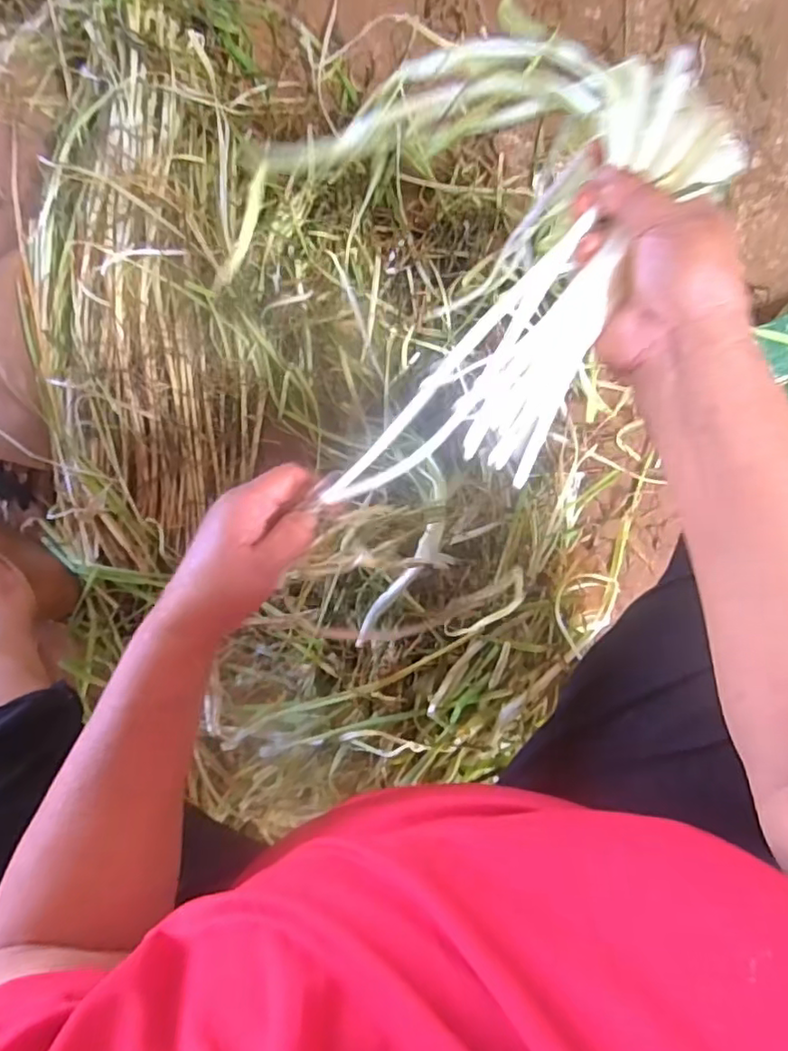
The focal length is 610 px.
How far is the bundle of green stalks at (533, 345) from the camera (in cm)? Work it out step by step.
Edge pixels: (259, 161), (746, 161)
Physical size ≈ 27.7 cm
Size in pixels = 746 - 259 = 487 px
Depth = focal length * physical size / size in pixels = 610 * 27.7 / 487 = 34.7 cm
